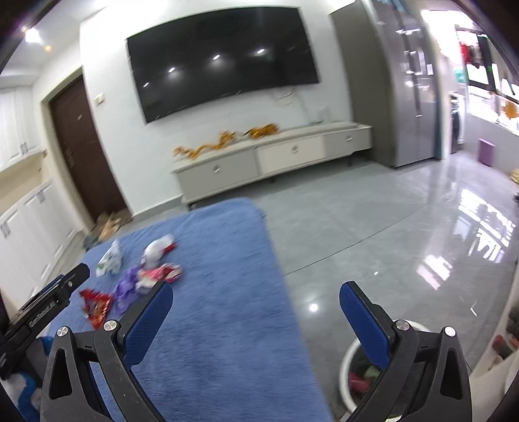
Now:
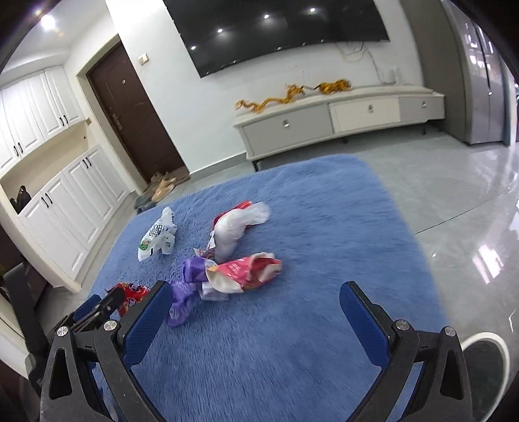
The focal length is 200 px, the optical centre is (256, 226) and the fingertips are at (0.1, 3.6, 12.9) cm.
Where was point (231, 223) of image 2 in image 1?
[153, 249]
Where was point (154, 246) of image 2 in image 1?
[107, 267]
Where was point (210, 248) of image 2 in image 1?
[141, 266]
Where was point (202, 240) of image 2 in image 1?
[138, 263]
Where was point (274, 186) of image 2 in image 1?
[186, 225]
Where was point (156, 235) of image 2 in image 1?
[109, 259]
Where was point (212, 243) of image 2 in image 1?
[142, 263]
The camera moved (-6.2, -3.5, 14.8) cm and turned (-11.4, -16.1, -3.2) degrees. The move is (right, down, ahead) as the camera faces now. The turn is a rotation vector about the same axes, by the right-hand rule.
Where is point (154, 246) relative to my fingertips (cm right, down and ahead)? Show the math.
In image 1: (107, 267)
Lens distortion: too large to triangulate
Depth ≈ 28.2 cm
Right of the camera ≈ -15.8 cm
Down from the camera ≈ 3.1 cm
From the fingertips = (right, down, depth) − fingertips = (-15.8, 3.1, 28.2) − (0.1, 3.6, 12.9) = (-15.9, -0.5, 15.3) cm
Is that point where the fingertips would close? no
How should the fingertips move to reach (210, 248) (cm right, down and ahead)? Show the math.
In image 1: (141, 266)
Lens distortion: too large to triangulate
Depth ≈ 22.5 cm
Right of the camera ≈ -5.3 cm
Down from the camera ≈ 2.6 cm
From the fingertips = (right, down, depth) − fingertips = (-5.3, 2.6, 22.5) − (0.1, 3.6, 12.9) = (-5.4, -1.0, 9.6) cm
Is that point where the fingertips would close? no
